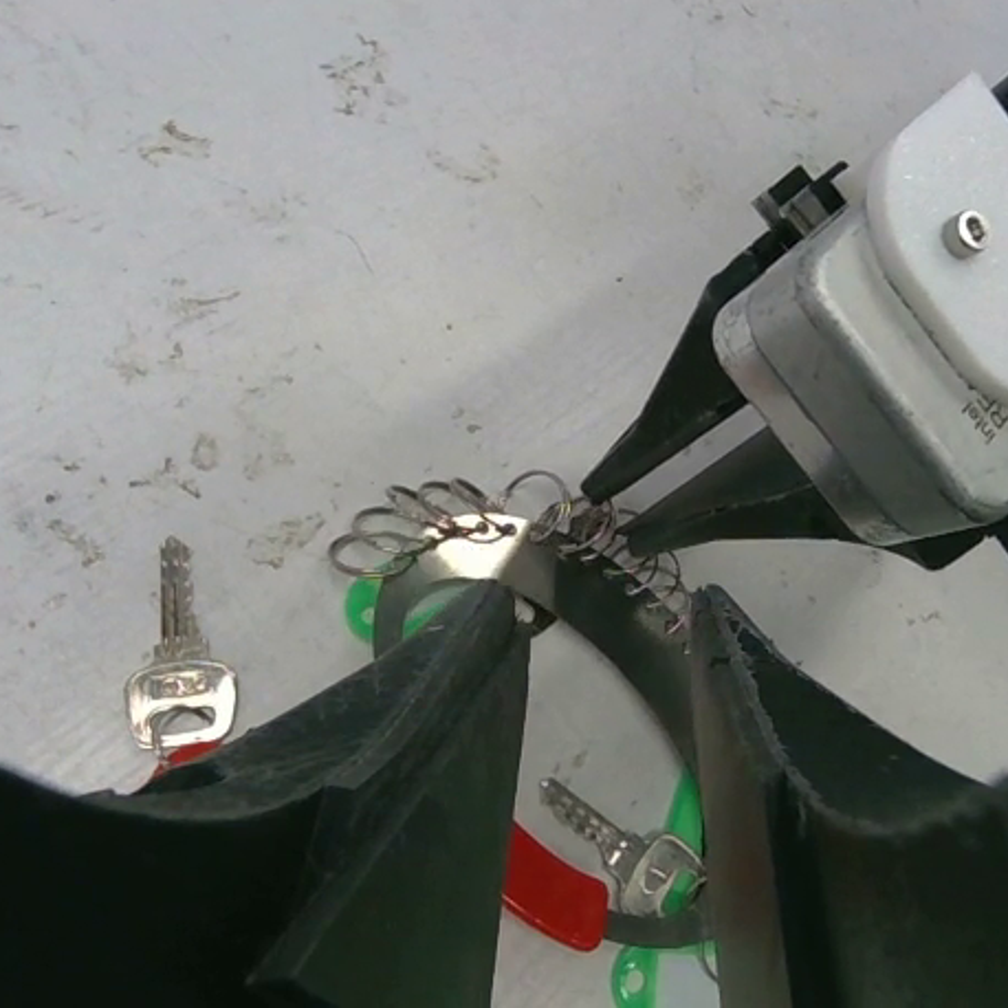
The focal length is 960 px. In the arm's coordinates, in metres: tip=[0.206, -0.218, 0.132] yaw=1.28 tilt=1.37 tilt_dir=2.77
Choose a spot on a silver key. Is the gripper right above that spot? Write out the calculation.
Silver key: pixel (181, 683)
Where the gripper would land: (435, 746)
Gap right in the picture ≈ -0.064 m
Gap up in the picture ≈ 0.009 m
Picture right, in the arm's axes = (cos(yaw), sin(yaw)) = (cos(1.28), sin(1.28)) = (0.287, 0.958)
Picture up, in the arm's axes = (-sin(yaw), cos(yaw)) = (-0.958, 0.287)
Move = gap right × picture right + gap up × picture up = -0.064 × (0.287, 0.958) + 0.009 × (-0.958, 0.287) = (-0.027, -0.059) m
Goal = tip + move = (0.206, -0.218) + (-0.027, -0.059) = (0.179, -0.277) m
Distance to move = √((-0.027)² + (-0.059)²) = 0.065 m
Lined up (within 0.02 m)? 0.065 ≥ 0.02, so no
